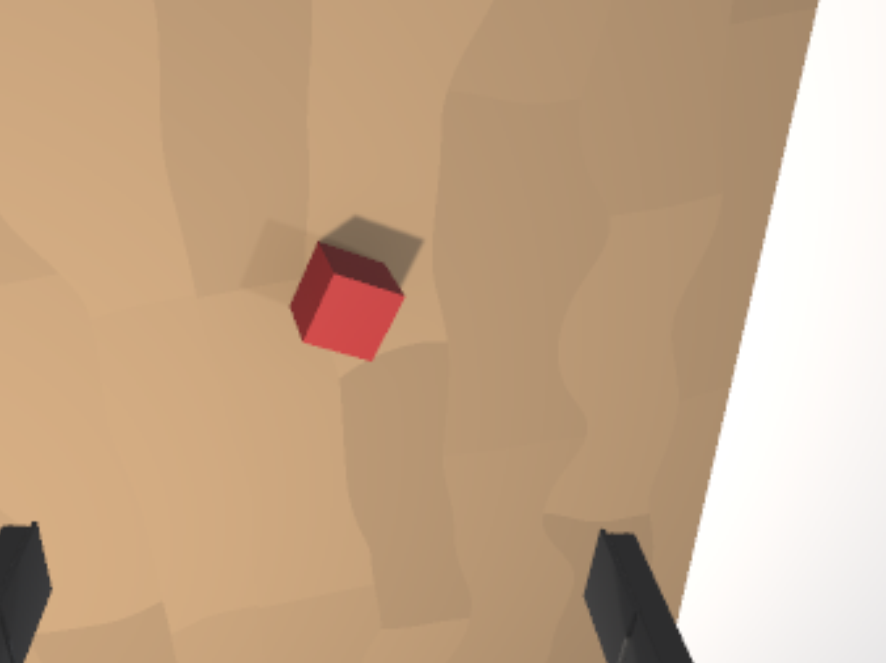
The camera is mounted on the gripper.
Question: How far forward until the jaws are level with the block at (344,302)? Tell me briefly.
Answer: The block at (344,302): 19.1 centimeters.

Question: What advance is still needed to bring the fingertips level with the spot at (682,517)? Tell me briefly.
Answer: Still 27.1 centimeters.

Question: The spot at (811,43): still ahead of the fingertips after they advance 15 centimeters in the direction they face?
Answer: Yes

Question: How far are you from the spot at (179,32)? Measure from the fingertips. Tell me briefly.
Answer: Around 22.1 centimeters, I'd say.

